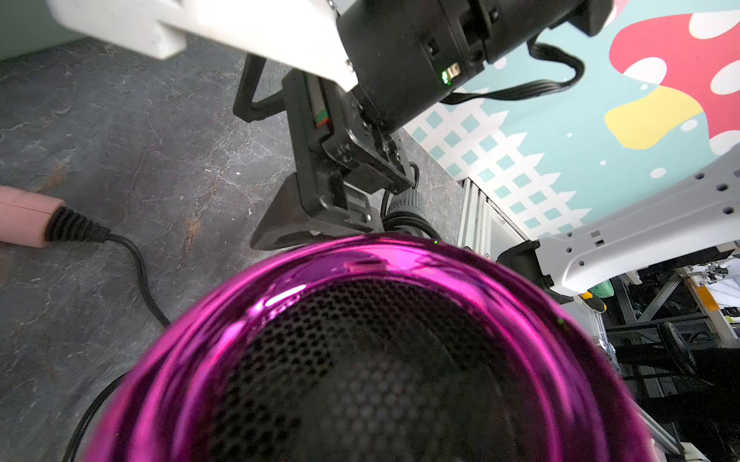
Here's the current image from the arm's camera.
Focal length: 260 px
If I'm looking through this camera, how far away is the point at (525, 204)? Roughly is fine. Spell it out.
Twenty-five inches.
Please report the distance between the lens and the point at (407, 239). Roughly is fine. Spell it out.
Three inches.
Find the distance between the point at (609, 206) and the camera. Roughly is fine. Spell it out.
Twenty-three inches.
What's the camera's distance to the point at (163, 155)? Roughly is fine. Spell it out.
Ten inches.
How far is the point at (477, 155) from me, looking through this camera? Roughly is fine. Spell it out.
Twenty-four inches.
